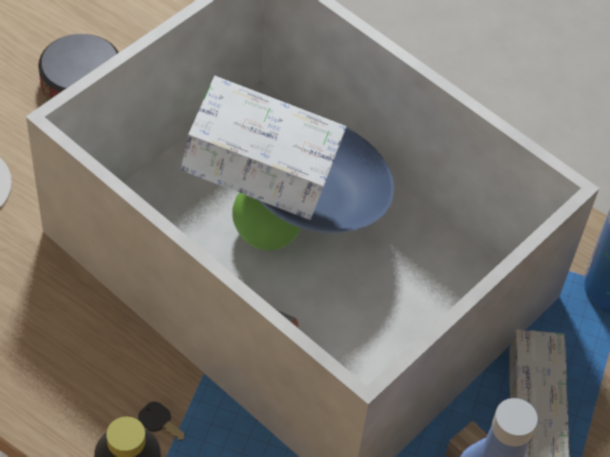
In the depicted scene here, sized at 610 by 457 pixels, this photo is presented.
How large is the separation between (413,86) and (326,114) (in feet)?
0.513

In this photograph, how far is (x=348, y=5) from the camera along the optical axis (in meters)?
2.697

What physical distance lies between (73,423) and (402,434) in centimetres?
28.9

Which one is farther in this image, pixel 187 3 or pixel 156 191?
pixel 187 3

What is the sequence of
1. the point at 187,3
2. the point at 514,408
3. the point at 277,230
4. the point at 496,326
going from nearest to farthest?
the point at 514,408 < the point at 496,326 < the point at 277,230 < the point at 187,3

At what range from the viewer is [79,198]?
128.0 cm

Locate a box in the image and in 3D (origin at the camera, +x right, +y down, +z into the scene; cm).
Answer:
(261,148), at (-3.7, -6.9, 124.5)

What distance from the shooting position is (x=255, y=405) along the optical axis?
127.0cm

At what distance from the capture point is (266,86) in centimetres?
151.7

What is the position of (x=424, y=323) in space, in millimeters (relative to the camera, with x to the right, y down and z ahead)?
(112, 89, 1355)

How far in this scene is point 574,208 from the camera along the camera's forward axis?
1234 mm

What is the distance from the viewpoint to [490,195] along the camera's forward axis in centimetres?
134.9

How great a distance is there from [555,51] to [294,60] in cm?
130.3

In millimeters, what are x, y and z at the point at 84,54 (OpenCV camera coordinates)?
(-226, -178, 1486)

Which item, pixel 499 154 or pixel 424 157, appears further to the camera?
pixel 424 157

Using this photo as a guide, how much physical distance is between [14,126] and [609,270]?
608mm

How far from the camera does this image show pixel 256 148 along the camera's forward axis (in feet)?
4.080

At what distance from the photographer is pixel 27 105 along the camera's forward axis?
148.7cm
